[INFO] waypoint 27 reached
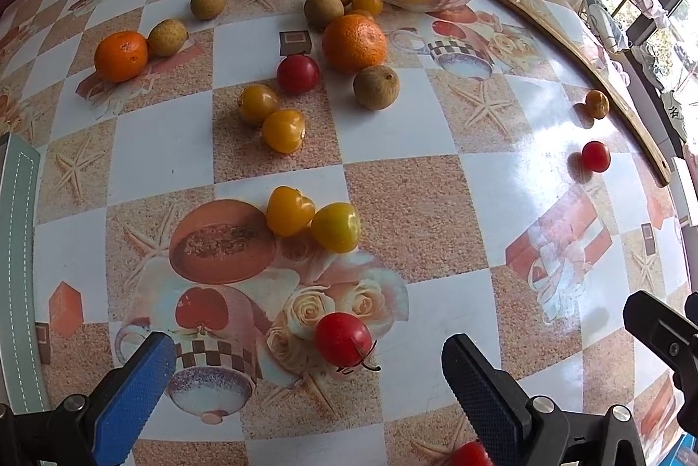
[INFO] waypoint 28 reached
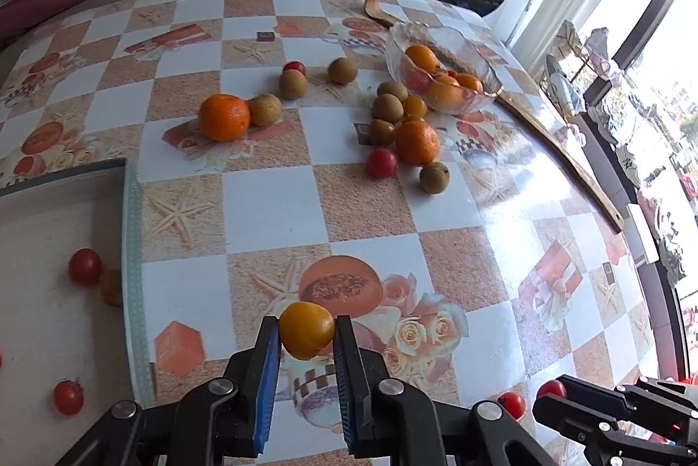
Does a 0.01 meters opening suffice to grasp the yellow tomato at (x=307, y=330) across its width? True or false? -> false
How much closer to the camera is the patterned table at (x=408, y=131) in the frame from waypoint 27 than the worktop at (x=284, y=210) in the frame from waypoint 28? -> 0.053 meters
